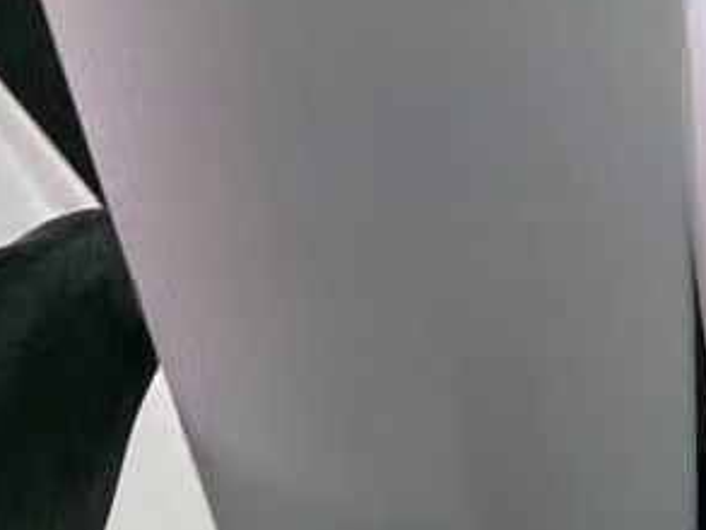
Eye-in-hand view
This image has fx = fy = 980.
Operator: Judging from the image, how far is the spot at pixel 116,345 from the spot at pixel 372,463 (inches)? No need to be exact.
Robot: 1
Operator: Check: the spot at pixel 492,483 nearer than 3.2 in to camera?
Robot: yep
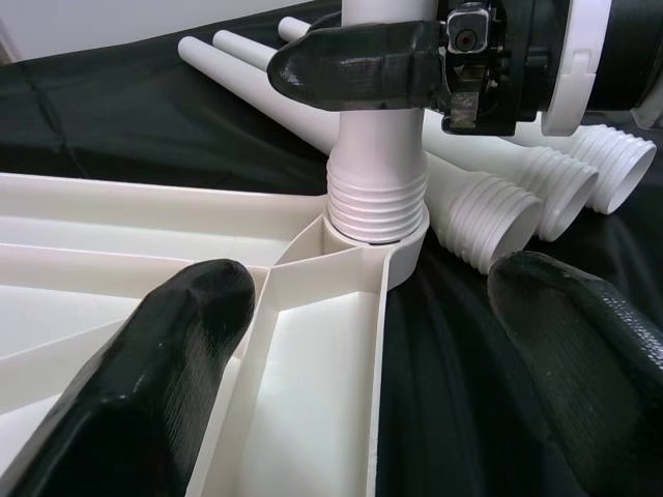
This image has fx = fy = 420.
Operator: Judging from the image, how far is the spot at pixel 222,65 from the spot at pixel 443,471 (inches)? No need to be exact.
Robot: 15
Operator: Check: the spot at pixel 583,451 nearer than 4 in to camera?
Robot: yep
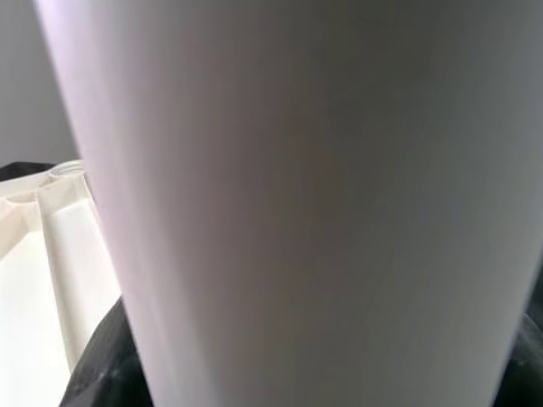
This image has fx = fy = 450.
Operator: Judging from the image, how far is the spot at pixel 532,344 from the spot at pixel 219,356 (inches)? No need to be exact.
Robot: 2
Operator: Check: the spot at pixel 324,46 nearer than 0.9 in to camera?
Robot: nope
